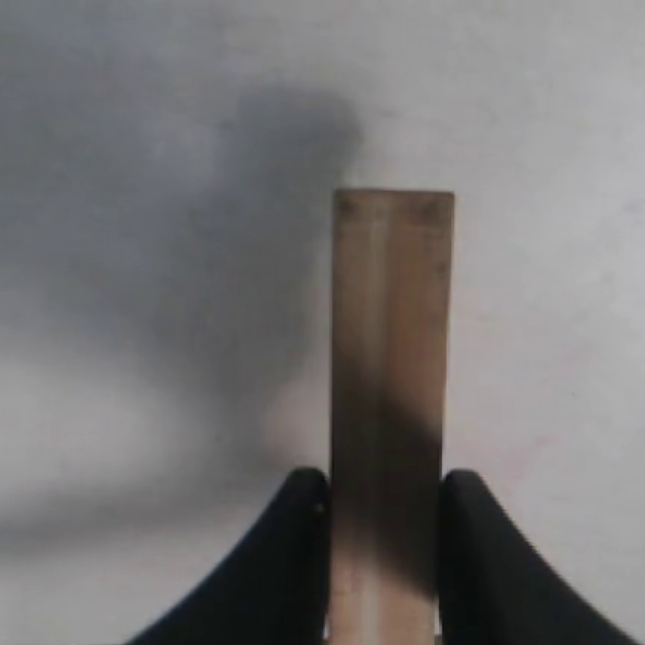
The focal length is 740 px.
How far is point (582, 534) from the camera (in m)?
0.174
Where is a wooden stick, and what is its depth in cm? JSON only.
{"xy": [393, 236], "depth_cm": 9.4}
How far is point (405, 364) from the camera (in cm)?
9.8
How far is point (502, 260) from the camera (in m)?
0.130
